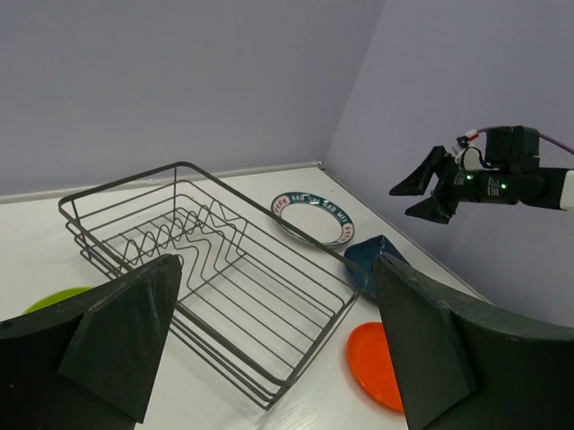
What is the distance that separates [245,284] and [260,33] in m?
0.52

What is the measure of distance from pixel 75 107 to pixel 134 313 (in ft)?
2.08

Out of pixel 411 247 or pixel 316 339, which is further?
pixel 411 247

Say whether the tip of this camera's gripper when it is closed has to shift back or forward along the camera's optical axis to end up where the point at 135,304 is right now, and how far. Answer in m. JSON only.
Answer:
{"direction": "back", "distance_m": 0.041}

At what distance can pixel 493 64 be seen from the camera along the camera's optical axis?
731 millimetres

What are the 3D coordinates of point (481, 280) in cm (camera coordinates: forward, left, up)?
(83.1, -45.7, -14.5)

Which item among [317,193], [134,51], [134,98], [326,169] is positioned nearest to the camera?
[134,51]

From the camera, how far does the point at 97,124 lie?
25.35 inches

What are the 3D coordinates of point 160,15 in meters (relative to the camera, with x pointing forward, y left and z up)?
(0.594, 0.222, 0.350)

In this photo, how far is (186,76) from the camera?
2.263ft

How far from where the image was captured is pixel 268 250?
66.8cm

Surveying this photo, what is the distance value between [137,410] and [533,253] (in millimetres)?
846

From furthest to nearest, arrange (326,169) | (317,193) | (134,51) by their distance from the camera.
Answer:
1. (326,169)
2. (317,193)
3. (134,51)

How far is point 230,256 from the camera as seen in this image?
0.64 meters

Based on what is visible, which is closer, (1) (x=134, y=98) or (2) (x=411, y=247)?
(1) (x=134, y=98)

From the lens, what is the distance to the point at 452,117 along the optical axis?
2.668 ft

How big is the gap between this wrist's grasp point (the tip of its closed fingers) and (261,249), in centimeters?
54.1

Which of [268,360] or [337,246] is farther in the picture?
[337,246]

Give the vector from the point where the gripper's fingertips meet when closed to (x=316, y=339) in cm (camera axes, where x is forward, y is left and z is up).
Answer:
(35.5, -4.4, -15.5)

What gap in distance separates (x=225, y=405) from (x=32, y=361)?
42.0cm

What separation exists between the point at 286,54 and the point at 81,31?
1.377 ft

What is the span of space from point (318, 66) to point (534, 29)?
0.45 metres

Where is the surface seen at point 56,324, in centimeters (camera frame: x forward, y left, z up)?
(7.4, 5.0, -2.2)

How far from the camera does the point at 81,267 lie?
0.53 m

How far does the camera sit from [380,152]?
97.7cm

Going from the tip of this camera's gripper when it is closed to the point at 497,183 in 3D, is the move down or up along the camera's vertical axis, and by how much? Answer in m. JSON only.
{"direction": "up", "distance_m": 0.074}

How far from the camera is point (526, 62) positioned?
68.7cm
